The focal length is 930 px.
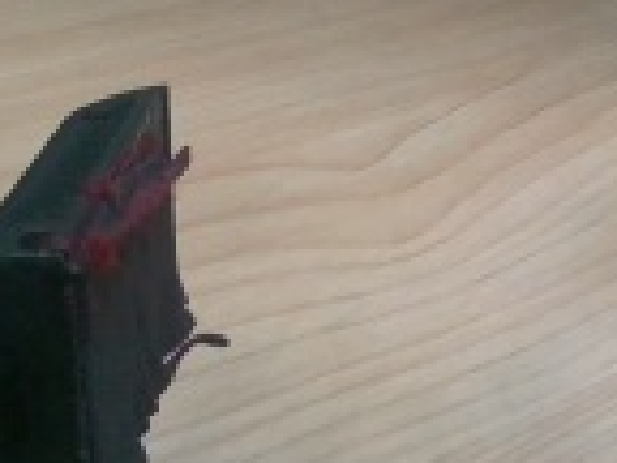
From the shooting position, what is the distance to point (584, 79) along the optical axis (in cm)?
24.6

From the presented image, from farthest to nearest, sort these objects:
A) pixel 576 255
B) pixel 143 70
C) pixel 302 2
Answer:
pixel 302 2
pixel 143 70
pixel 576 255

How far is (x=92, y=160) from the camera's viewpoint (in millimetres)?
87

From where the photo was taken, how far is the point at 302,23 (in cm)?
26.3

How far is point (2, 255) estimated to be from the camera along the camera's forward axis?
0.07 metres

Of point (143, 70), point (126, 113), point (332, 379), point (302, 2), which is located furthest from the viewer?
point (302, 2)

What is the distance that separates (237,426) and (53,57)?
12.6cm

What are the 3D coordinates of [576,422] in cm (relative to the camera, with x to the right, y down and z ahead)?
(4.8, 3.4, 17.1)

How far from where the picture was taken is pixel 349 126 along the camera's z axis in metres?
0.23

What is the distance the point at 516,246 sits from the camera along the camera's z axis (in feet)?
0.66

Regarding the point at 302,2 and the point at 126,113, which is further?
the point at 302,2

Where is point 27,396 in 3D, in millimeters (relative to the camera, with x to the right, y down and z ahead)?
(-23, 13, 77)

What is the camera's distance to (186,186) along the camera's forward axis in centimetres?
21.5

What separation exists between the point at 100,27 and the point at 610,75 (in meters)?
0.14

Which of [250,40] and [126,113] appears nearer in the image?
[126,113]

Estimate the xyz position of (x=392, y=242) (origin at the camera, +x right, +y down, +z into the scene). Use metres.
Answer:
(0.018, 0.002, 0.203)

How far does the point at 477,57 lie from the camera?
0.25 meters

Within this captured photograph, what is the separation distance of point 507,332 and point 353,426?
3.8cm

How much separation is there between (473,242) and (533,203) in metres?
0.02

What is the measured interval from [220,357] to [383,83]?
3.74 inches

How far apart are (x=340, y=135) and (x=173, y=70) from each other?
51mm

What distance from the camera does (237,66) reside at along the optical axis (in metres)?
0.25
